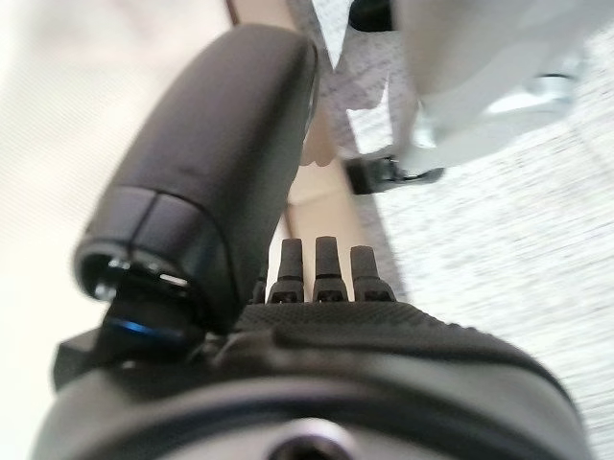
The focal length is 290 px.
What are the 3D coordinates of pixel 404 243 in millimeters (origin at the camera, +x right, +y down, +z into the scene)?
(228, 29, 549)

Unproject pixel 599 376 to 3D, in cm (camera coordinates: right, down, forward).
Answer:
(52.7, 24.8, 47.0)

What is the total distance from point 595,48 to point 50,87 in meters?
0.768

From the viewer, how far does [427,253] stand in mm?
538

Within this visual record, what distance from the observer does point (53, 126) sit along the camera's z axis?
0.288 m

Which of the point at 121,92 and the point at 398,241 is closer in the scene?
the point at 121,92

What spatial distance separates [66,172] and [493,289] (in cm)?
64.3

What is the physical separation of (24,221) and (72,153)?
80 millimetres

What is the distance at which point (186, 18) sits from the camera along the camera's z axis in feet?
1.207

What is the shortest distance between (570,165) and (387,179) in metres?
0.287

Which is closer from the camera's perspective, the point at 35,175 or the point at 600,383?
the point at 35,175

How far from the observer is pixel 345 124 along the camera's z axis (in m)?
0.572

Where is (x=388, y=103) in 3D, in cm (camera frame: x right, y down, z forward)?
(19.7, -23.7, 54.9)

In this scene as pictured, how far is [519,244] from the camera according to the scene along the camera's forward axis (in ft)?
1.623

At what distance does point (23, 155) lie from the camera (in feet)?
0.934

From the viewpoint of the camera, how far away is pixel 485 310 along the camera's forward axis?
51.5cm

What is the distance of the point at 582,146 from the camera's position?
1.516 ft

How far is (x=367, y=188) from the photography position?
54.7cm

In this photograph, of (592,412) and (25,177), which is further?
(592,412)

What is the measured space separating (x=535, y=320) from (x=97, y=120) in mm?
704

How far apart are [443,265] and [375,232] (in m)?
0.133
